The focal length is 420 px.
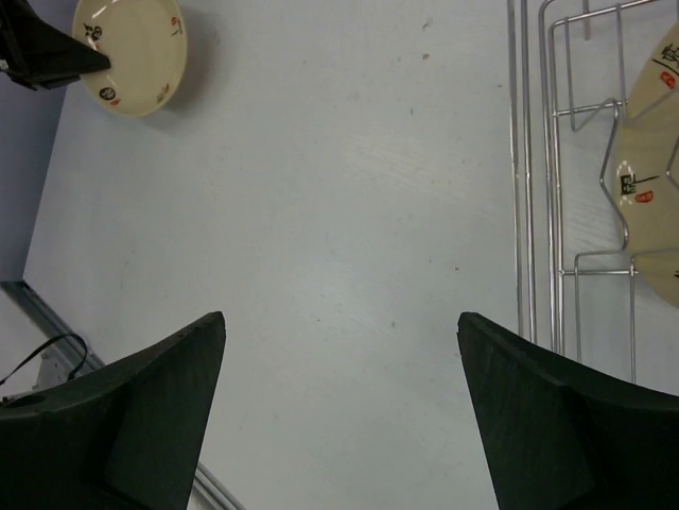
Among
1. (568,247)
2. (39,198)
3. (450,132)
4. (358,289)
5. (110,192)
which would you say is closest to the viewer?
(568,247)

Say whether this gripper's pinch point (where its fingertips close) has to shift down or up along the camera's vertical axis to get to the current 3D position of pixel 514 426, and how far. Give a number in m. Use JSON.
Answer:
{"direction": "down", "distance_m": 0.018}

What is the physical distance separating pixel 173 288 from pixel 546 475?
491mm

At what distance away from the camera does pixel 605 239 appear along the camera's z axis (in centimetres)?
28.5

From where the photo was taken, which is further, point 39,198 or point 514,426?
point 39,198

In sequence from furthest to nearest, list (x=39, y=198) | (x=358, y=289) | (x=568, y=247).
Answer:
1. (x=39, y=198)
2. (x=358, y=289)
3. (x=568, y=247)

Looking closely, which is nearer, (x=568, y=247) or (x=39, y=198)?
(x=568, y=247)

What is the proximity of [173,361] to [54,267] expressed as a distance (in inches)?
26.90

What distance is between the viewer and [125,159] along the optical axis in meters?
0.558

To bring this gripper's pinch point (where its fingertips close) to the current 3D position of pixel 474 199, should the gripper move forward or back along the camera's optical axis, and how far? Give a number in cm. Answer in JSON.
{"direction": "forward", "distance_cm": 18.1}

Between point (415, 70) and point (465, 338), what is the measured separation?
11.28 inches

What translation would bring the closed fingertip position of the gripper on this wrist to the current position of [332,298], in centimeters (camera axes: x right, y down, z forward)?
(-0.9, 1.5, 24.5)

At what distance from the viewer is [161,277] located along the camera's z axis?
20.37 inches

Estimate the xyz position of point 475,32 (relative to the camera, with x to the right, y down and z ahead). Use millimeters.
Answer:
(105, -180, 331)

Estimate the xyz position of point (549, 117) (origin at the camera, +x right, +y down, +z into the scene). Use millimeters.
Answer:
(150, -103, 304)

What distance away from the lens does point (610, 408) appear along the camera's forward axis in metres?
0.064

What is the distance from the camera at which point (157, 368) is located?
3.78 inches

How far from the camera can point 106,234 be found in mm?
578

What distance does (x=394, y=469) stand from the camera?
0.360 m

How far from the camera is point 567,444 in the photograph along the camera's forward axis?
77 mm

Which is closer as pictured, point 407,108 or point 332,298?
point 407,108

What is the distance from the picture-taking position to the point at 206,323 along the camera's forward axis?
5.24 inches

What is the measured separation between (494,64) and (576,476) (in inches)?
12.69

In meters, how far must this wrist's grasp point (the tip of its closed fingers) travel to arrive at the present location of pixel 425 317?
0.213

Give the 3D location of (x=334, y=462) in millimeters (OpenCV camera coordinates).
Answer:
(-9, 192, 390)

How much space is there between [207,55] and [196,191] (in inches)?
6.23

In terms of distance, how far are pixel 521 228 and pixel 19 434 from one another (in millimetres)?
315
